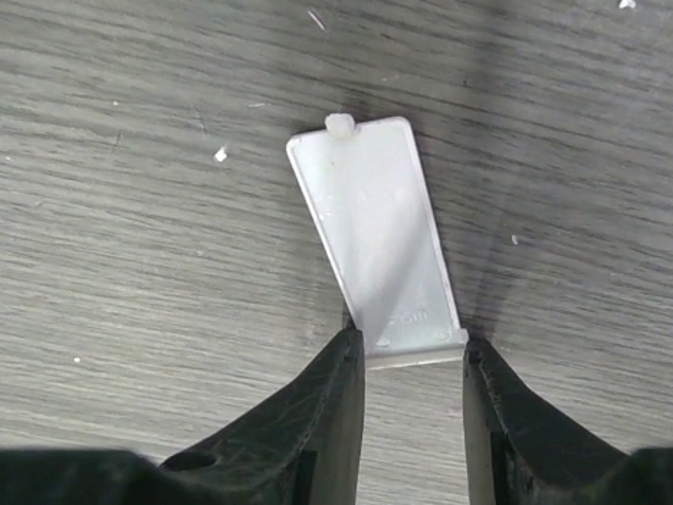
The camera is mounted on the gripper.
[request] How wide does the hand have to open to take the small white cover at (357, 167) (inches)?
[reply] The real-world width of the small white cover at (357, 167) is close to 0.9 in.
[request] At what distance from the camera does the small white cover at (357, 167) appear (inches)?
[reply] The distance from the camera to the small white cover at (357, 167) is 4.7 in.
